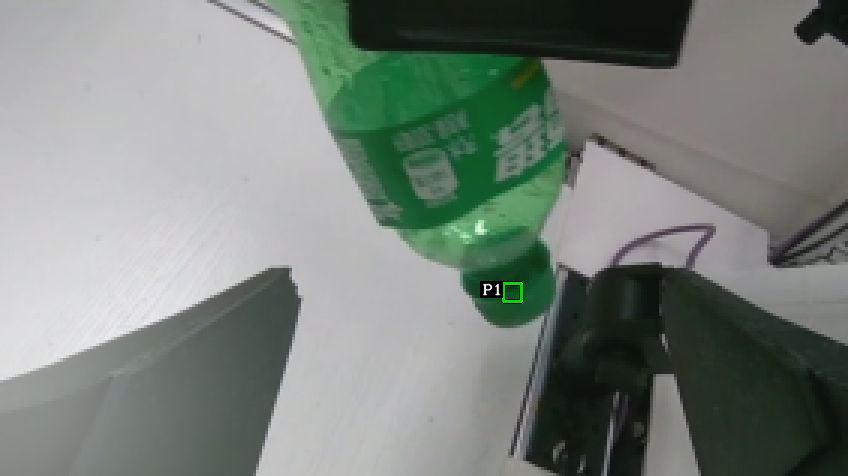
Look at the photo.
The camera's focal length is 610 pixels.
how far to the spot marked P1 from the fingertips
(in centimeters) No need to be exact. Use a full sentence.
The straight-line distance between the gripper tips and the spot marked P1 is 6 centimeters.
